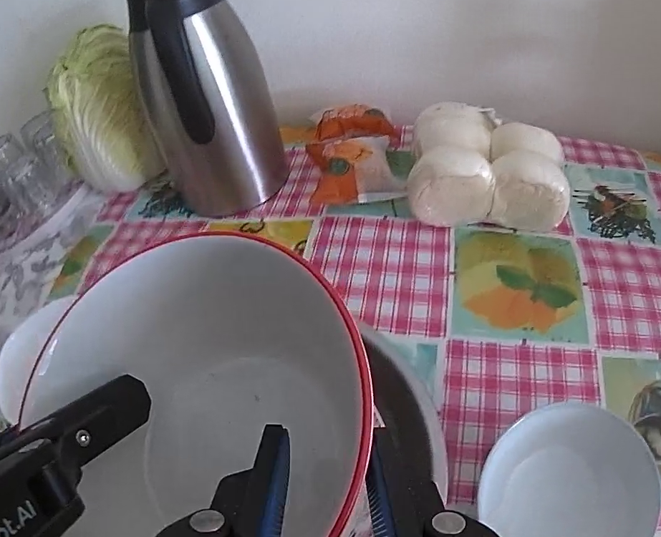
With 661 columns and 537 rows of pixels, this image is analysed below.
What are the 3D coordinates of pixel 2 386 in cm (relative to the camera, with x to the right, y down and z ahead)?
(-26.8, 8.7, 27.6)

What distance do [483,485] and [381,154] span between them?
1.065ft

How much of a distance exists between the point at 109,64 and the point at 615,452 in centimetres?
54.0

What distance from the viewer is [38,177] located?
481 millimetres

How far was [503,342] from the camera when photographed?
0.312 m

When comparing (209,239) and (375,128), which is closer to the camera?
(209,239)

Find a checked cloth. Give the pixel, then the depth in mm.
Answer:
[521,262], 356 mm

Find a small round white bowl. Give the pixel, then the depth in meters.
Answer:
(571, 484), 0.212 meters

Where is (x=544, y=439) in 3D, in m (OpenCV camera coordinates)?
(0.128, 0.097, 0.224)

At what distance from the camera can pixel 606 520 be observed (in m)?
0.188

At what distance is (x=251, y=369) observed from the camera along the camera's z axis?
0.154 metres

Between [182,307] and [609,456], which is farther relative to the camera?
[609,456]

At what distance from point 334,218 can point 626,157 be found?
370 millimetres

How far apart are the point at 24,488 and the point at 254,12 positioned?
1.789 ft

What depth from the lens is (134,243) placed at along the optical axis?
451 millimetres

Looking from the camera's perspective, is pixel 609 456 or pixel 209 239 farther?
pixel 609 456

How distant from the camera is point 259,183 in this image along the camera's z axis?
447 millimetres

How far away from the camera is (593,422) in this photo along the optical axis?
0.215 metres

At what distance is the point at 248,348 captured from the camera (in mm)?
154
